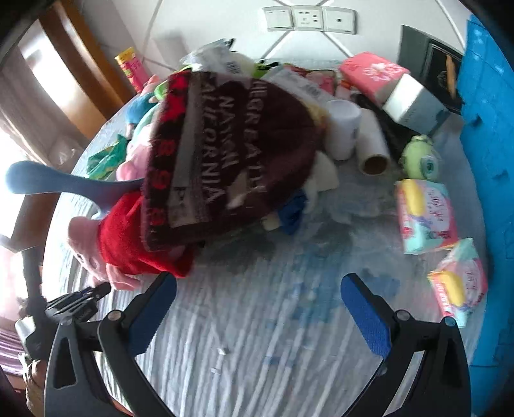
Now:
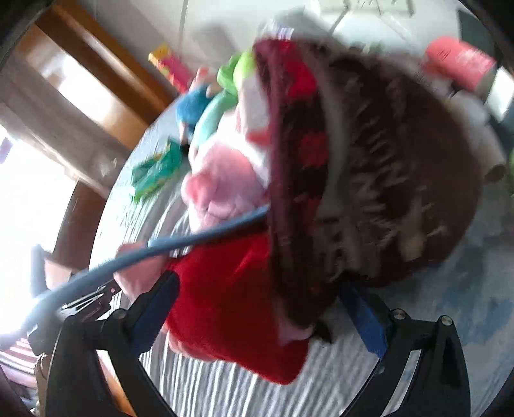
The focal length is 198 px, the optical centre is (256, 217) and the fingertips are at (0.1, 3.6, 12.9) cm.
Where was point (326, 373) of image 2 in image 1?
[205, 310]
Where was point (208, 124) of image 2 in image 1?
[141, 127]
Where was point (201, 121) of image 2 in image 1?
[139, 124]
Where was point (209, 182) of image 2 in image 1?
[133, 168]
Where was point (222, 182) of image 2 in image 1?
[140, 168]
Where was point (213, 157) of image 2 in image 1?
[136, 152]
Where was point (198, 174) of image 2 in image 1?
[127, 163]
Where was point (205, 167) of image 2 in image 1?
[131, 159]
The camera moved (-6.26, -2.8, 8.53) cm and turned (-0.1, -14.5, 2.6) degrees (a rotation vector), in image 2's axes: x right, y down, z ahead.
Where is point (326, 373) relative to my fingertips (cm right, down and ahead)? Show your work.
In image 1: (205, 310)
Lens distortion: too large to triangulate
Depth ≈ 12.3 cm
Right of the camera ≈ 6.1 cm
Down from the camera ≈ 13.5 cm
From the fingertips = (right, down, depth) - fingertips = (6.1, 13.5, 12.3) - (0.1, 3.6, 12.9) = (6.0, 9.9, -0.6) cm
Would the fingertips close on that exact spot? no
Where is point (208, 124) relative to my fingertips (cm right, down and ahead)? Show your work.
In image 1: (141, 127)
Lens distortion: too large to triangulate
Depth ≈ 20.1 cm
Right of the camera ≈ -5.4 cm
Down from the camera ≈ -10.5 cm
From the fingertips = (right, down, depth) - fingertips = (-5.4, -10.5, 20.1) - (0.1, 3.6, 12.9) = (-5.5, -14.1, 7.2) cm
Would the fingertips close on that exact spot? no
